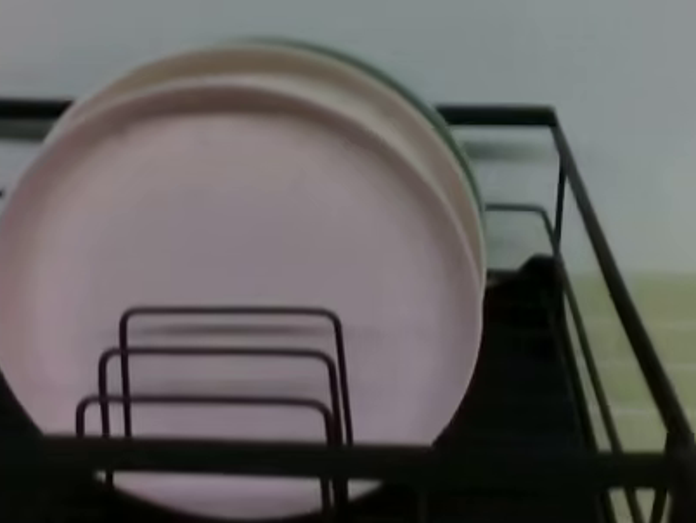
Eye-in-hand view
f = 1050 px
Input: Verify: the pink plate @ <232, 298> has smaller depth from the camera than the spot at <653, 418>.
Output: yep
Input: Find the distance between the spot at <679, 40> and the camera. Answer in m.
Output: approximately 0.554m
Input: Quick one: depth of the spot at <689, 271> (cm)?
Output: approximately 63.8cm
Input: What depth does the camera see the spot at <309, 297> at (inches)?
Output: approximately 16.4in
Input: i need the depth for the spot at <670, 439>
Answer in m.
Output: approximately 0.289m
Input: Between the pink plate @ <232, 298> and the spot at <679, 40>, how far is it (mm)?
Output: approximately 287mm
